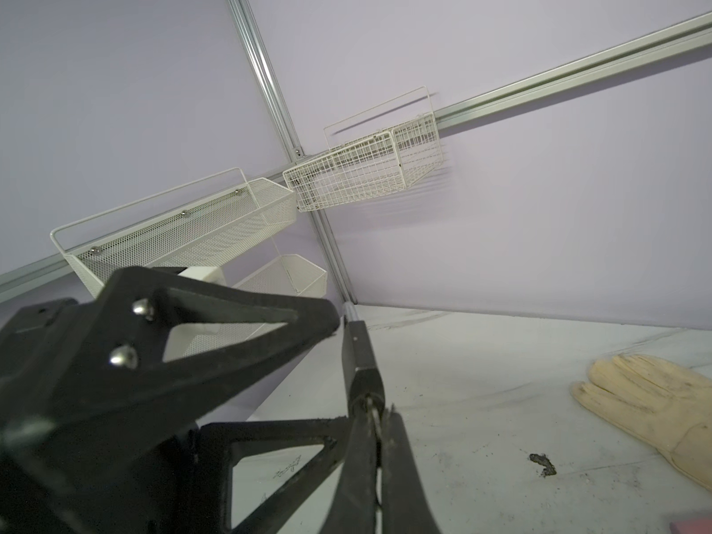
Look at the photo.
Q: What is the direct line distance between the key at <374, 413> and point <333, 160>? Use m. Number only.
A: 0.643
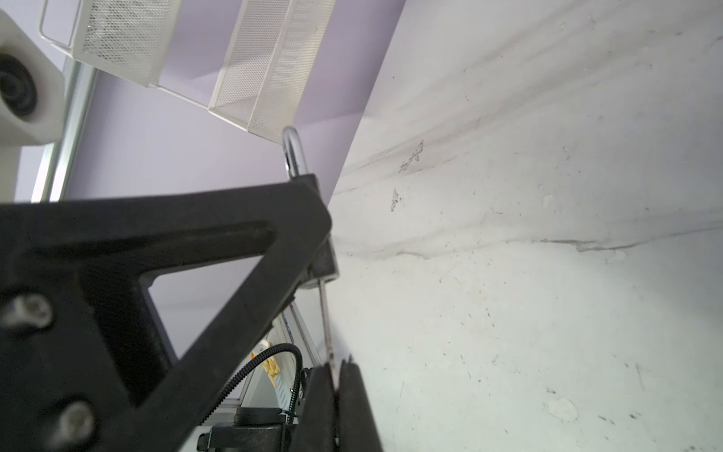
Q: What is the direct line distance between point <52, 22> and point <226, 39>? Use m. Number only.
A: 0.204
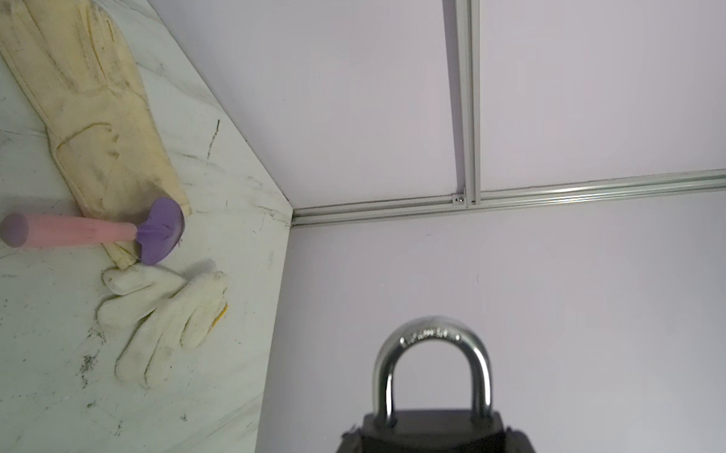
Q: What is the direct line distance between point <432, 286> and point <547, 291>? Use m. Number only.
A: 0.225
